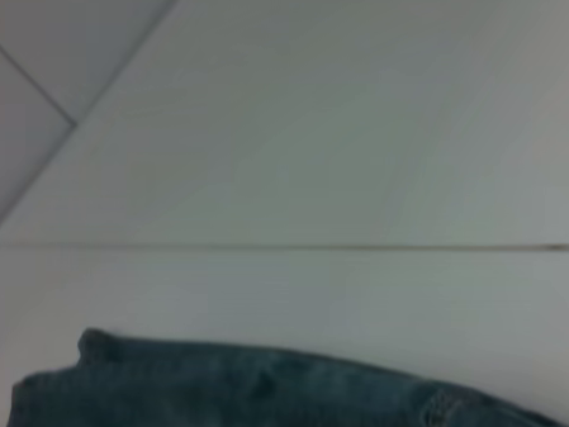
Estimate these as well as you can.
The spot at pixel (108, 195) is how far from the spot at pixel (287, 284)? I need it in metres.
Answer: 0.358 metres.
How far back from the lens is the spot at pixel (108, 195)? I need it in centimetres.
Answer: 85.7 centimetres.
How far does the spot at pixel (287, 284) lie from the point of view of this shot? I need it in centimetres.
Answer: 56.7 centimetres.
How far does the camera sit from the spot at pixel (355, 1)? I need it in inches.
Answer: 33.0 inches.
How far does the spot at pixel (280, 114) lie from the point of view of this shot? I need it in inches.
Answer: 29.9 inches.
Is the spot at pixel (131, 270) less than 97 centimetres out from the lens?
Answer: Yes.
